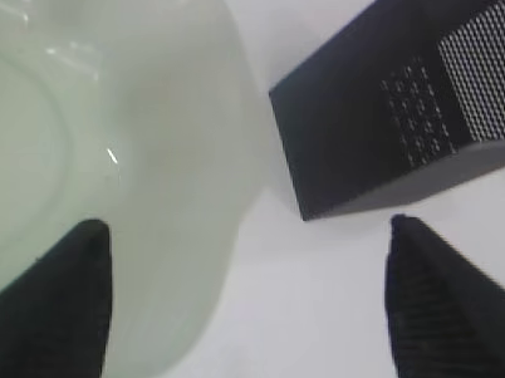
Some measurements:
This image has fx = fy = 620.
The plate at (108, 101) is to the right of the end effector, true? no
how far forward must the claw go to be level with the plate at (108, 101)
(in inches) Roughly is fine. About 6 in, forward only.
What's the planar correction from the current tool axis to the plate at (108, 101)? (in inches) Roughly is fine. Go 2 in to the left and 1 in down.
